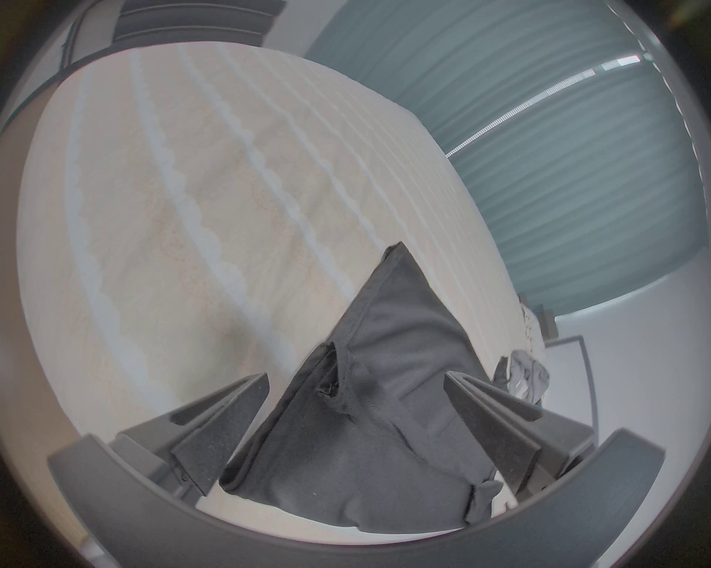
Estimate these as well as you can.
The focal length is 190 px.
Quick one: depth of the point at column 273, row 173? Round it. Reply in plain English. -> In this image, the depth of the point at column 273, row 173 is roughly 15 centimeters.
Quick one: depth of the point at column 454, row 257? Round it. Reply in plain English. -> Measured from the camera, the point at column 454, row 257 is 38 centimeters away.
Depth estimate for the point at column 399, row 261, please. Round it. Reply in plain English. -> The distance between the lens and the point at column 399, row 261 is 22 centimeters.
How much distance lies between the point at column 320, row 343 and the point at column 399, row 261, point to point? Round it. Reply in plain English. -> A straight line from the point at column 320, row 343 to the point at column 399, row 261 would be 13 centimeters long.
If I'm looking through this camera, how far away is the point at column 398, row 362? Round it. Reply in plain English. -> Along the camera's viewing axis, the point at column 398, row 362 is 18 centimeters out.
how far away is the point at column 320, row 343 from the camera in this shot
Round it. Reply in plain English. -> The distance from the camera to the point at column 320, row 343 is 14 centimeters.
